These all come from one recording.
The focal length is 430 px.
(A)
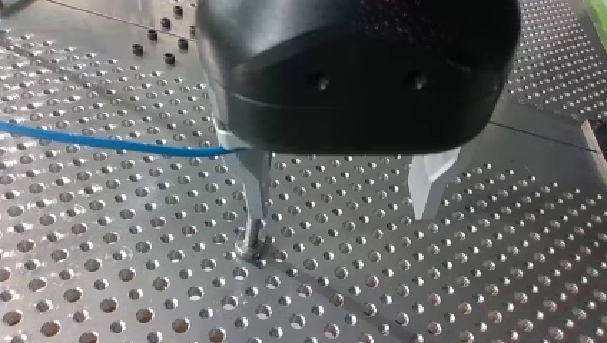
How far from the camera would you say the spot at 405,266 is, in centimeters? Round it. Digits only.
29

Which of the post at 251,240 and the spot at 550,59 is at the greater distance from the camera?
spot at 550,59

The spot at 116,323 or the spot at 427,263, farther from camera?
spot at 427,263

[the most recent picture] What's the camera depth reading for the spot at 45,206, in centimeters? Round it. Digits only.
27

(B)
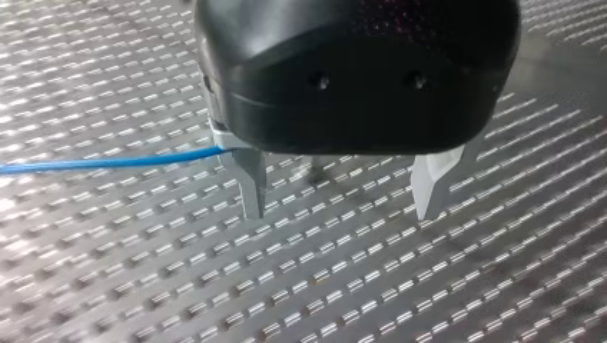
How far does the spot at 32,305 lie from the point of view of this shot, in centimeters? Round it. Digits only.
22

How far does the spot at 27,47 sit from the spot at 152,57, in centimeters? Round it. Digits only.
9

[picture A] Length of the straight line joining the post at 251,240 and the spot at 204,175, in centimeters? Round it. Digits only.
8

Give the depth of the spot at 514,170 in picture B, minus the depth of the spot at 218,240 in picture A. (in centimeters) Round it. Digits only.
5

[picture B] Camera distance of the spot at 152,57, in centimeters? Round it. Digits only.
36

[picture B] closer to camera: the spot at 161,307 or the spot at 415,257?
spot at 161,307

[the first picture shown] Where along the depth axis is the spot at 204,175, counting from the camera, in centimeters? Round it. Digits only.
31

